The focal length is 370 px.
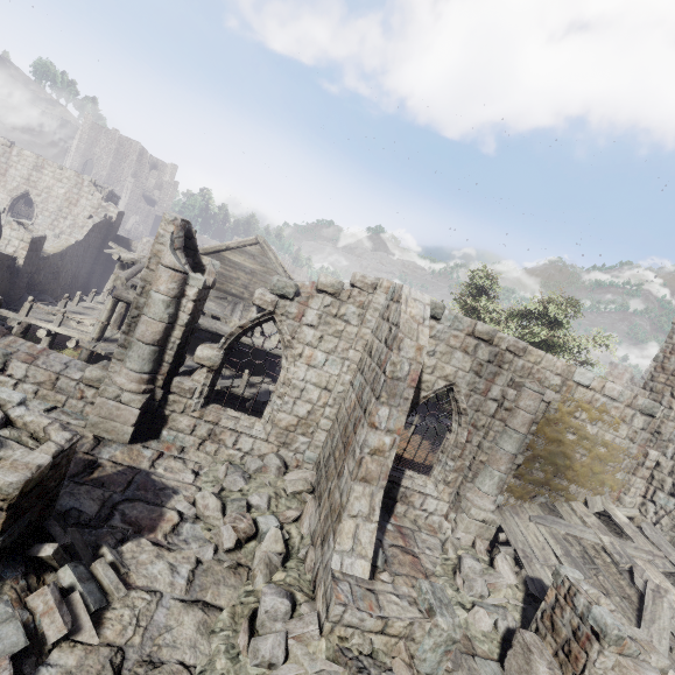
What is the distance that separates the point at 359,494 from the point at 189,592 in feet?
10.2

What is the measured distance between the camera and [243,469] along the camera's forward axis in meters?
9.47

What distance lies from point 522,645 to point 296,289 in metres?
8.45

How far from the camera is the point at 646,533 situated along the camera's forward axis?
10427 millimetres

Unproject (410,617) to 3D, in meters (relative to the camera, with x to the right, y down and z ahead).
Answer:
(1.14, 4.32, 5.73)

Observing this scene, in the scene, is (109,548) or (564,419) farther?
(564,419)

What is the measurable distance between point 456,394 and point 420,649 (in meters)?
6.18

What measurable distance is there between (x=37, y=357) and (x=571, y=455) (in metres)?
15.0

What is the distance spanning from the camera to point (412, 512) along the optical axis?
10962mm

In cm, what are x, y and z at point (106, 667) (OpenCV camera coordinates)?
(-279, 400, 452)

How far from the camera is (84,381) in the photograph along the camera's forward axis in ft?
30.1

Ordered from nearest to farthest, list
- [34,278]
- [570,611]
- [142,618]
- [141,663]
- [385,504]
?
[141,663], [142,618], [570,611], [385,504], [34,278]

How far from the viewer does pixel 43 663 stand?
4311 millimetres

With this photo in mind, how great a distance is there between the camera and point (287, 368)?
986cm

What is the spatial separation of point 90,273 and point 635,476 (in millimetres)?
35769

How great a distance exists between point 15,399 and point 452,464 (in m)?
10.1

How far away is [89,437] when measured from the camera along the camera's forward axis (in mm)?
8572

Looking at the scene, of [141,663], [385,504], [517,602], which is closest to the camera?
[141,663]

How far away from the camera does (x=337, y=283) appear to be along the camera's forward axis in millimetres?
9558

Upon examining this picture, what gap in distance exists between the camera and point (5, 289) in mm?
20508

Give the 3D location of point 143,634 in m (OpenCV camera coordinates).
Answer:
(-2.61, 4.02, 5.04)

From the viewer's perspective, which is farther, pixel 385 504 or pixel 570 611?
pixel 385 504

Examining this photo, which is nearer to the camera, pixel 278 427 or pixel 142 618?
pixel 142 618
